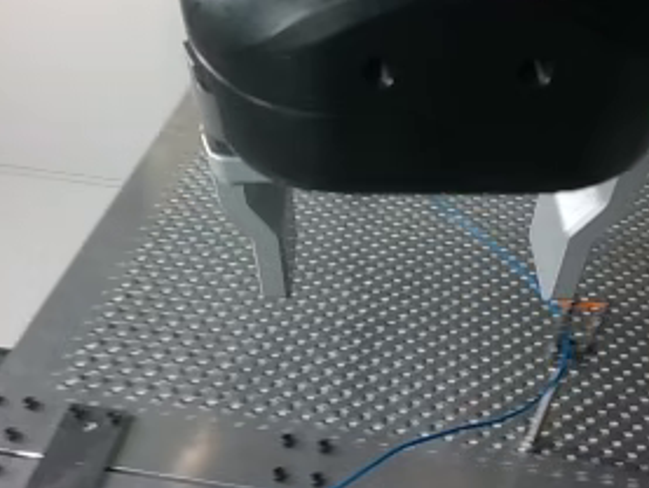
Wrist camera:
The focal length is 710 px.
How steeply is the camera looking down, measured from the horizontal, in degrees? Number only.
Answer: 41
